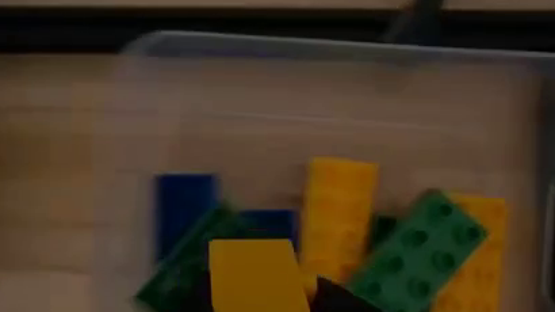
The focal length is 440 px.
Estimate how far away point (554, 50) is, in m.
0.229
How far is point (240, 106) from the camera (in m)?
0.255
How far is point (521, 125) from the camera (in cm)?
23.9
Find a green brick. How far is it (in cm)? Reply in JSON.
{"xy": [414, 262], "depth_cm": 19.3}
